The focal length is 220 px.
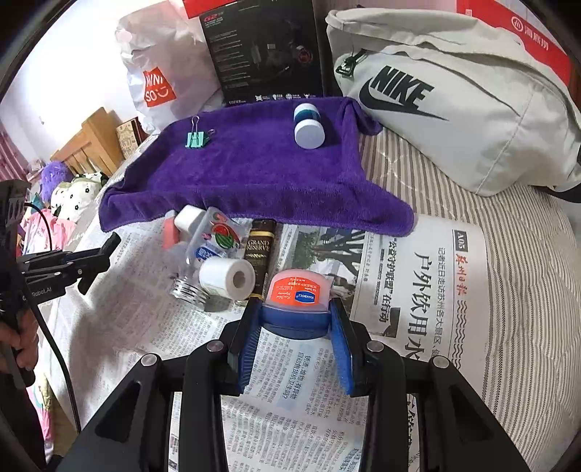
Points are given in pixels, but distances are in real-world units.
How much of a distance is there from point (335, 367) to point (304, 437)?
2.06 inches

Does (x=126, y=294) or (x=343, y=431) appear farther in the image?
(x=126, y=294)

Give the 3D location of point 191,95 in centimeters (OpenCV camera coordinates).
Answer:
(-20.7, -30.3, 33.5)

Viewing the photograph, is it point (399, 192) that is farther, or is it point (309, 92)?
point (309, 92)

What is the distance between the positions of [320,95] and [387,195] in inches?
11.32

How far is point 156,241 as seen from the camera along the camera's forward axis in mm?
221

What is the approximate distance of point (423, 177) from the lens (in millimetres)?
215

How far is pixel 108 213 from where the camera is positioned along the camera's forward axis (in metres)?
0.237

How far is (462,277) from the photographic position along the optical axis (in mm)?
142

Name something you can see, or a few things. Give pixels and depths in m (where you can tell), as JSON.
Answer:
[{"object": "grey bag", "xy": [472, 120]}, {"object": "white tape roll", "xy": [227, 277], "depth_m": 0.141}, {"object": "black box", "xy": [264, 54]}, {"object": "small balm tin", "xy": [298, 296], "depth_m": 0.111}]

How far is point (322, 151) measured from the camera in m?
0.250

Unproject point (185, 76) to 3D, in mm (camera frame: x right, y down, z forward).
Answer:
(-208, -324, 292)

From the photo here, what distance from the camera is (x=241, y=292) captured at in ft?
0.488

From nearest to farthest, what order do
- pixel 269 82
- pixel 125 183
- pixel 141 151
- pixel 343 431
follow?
pixel 343 431 → pixel 125 183 → pixel 269 82 → pixel 141 151

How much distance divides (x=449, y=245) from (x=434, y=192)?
7.5cm

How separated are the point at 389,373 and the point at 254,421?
3.92 inches

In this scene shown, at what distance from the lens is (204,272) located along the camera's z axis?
0.150m

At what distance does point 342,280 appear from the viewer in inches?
6.53
